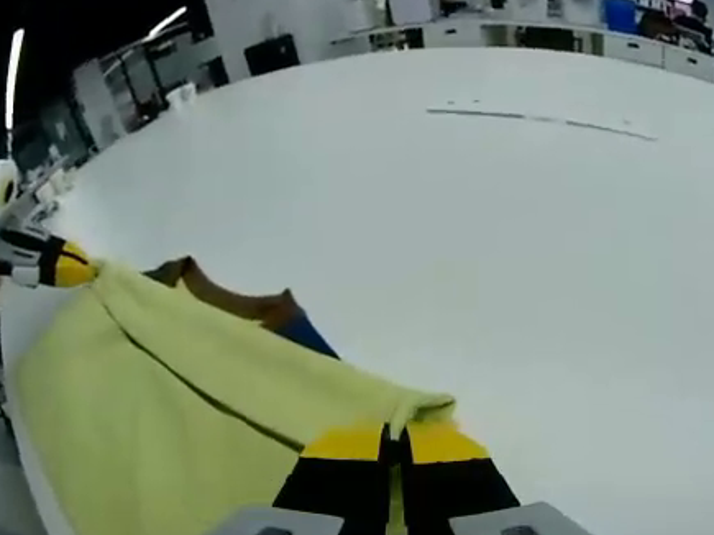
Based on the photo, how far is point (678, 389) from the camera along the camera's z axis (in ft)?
0.324

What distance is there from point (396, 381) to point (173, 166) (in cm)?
55.4

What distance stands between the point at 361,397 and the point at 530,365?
7.7 centimetres

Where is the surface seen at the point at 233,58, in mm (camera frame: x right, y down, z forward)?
(-1212, -1950, 2704)

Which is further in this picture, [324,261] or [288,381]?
[324,261]

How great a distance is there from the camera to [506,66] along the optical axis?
0.558 m

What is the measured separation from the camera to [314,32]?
2.352 m

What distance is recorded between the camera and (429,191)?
0.262 metres

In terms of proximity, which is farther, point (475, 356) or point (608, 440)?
point (475, 356)

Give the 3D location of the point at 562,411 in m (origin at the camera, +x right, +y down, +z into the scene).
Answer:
(0.083, 0.060, 0.117)

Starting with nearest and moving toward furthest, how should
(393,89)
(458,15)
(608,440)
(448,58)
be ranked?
1. (608,440)
2. (393,89)
3. (448,58)
4. (458,15)

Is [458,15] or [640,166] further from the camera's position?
[458,15]

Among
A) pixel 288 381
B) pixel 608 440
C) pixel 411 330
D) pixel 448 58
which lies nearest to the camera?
pixel 608 440

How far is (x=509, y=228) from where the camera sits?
208mm

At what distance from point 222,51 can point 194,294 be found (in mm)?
3465

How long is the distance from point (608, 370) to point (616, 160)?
0.228 metres

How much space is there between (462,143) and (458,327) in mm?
223

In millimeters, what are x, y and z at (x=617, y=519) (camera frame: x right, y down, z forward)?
(92, 94, 74)

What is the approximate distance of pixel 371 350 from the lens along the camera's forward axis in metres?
0.167

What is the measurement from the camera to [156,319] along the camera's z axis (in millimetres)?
210

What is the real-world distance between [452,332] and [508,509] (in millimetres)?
109

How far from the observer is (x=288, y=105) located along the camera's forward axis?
61.4cm

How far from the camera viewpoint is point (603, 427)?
0.104 meters
